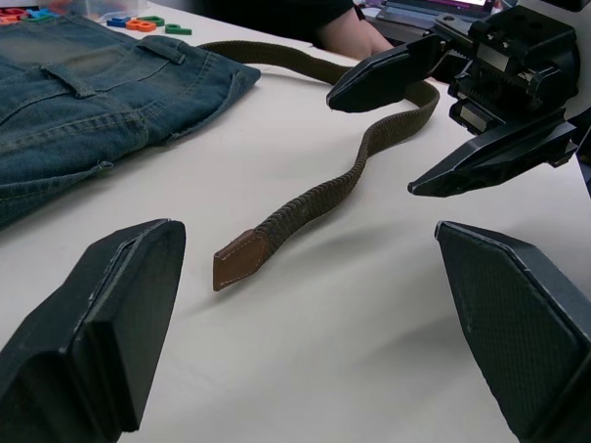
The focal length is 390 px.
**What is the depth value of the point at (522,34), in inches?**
About 6.8 in.

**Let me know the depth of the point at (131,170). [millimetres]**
About 272 mm.

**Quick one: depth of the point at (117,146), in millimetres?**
About 267 mm.

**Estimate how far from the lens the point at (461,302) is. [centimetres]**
About 9.0 cm.

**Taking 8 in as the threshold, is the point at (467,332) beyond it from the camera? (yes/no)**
No.

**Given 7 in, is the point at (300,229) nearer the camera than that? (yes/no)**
No.

